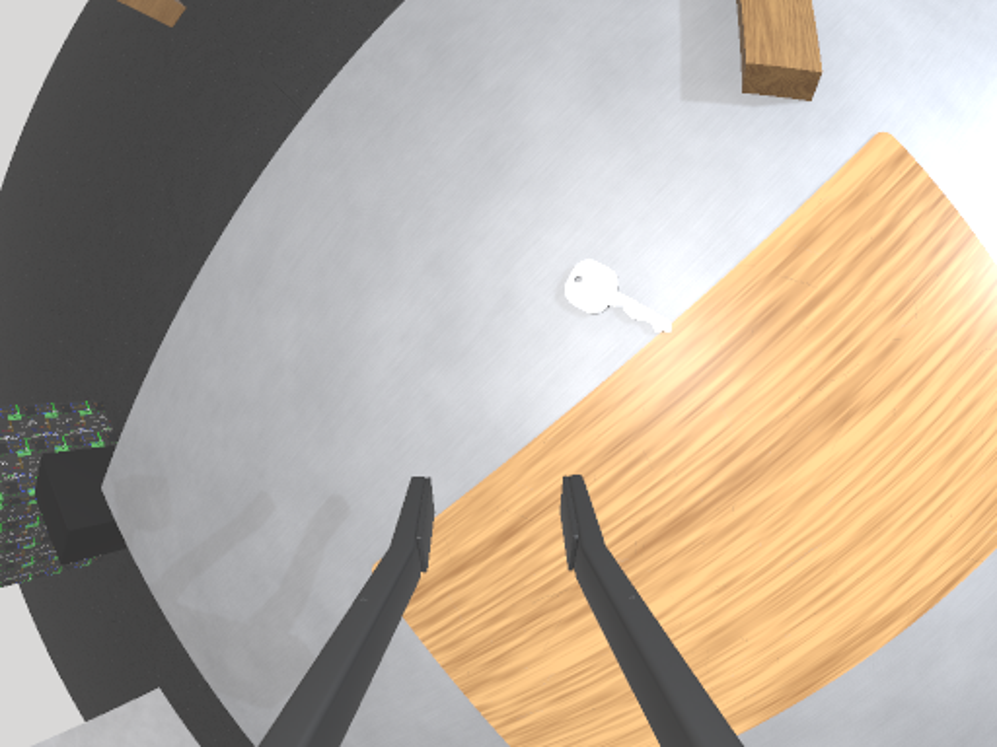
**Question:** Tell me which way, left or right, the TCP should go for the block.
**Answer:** right

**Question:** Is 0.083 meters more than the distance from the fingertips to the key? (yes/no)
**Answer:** no

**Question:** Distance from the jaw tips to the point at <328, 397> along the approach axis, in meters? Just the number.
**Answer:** 0.170

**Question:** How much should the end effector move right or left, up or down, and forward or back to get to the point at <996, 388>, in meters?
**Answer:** 0.259 to the right / 0.003 up / 0.044 forward

